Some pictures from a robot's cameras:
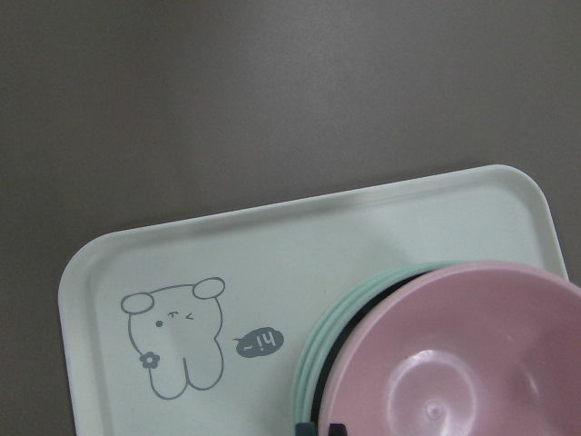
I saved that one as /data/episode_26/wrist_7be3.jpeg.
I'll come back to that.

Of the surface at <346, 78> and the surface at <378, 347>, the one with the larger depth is the surface at <346, 78>.
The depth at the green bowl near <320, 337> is 24.5 centimeters.
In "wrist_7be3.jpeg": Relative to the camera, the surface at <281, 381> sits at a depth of 25.0 centimeters.
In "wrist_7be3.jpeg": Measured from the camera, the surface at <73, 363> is 23.3 centimeters away.
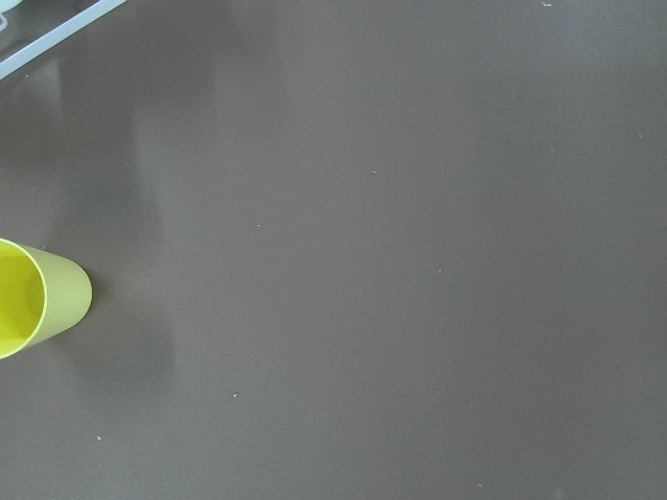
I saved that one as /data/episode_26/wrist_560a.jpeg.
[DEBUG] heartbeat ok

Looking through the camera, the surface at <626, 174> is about 39.3 centimeters away.
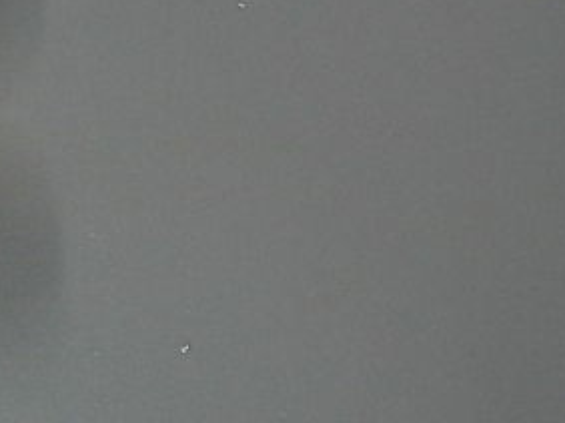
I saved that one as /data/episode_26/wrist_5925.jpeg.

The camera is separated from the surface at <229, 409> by 36.9 centimeters.
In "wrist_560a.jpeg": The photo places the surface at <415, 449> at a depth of 37.8 centimeters.
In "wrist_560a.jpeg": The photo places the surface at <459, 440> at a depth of 37.9 centimeters.
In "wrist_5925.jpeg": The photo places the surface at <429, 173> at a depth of 35.8 centimeters.
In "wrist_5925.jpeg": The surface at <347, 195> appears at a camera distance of 36.0 centimeters.
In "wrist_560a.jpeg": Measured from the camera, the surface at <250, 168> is 38.5 centimeters away.
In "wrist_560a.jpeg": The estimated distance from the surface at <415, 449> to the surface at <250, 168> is 25.6 centimeters.
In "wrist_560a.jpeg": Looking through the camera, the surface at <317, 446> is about 37.6 centimeters away.
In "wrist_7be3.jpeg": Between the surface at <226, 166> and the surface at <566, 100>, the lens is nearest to the surface at <226, 166>.
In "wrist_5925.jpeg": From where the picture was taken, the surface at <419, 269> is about 36.2 centimeters away.
